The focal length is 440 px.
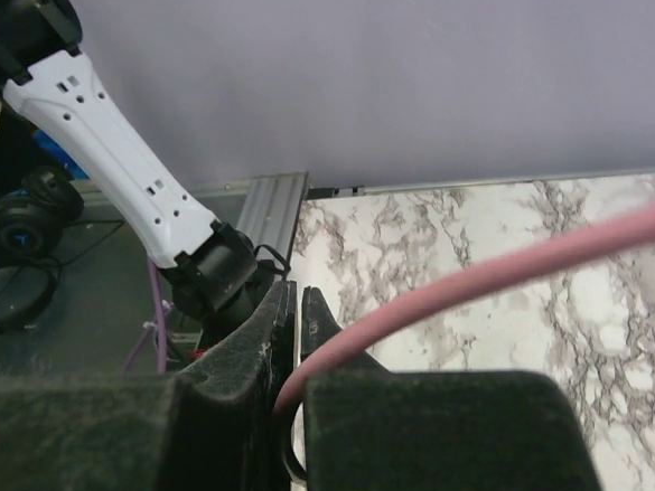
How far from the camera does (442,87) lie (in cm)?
58.4

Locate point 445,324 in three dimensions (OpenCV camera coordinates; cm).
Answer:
(12.8, 8.7, 48.1)

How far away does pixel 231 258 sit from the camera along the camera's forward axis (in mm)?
430

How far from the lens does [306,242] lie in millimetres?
611

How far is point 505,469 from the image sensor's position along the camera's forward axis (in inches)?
1.14

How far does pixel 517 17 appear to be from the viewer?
0.513m

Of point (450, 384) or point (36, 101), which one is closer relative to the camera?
point (450, 384)

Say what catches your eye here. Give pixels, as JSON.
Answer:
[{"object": "pink cable", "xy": [496, 274]}]

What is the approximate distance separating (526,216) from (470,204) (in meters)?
0.073

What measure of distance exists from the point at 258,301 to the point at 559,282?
1.108 feet

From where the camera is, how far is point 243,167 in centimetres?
72.5

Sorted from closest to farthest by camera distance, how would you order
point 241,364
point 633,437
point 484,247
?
1. point 241,364
2. point 633,437
3. point 484,247

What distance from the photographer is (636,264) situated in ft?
1.604

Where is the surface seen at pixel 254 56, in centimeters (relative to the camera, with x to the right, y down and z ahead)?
(-9.8, -25.3, 58.1)

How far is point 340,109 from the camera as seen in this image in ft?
2.049

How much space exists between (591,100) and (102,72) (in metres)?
0.675

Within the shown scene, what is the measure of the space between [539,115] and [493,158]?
8.4cm

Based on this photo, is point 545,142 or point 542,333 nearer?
point 542,333
